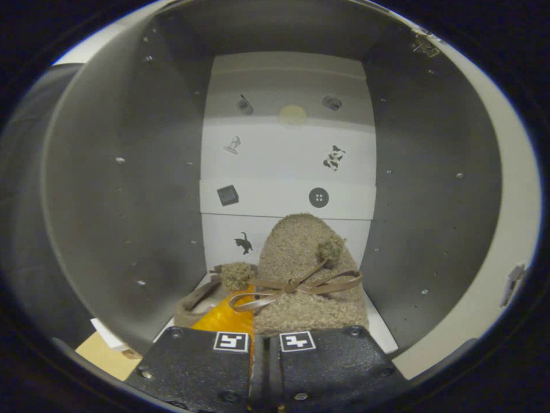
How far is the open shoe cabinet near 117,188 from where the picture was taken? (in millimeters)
144 mm.
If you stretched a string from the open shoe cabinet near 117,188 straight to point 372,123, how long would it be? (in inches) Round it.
17 in.
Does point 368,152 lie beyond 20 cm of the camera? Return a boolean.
True
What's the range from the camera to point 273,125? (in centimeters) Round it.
31 cm.
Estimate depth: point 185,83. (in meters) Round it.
0.22 m.
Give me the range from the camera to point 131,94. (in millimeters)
123 mm.
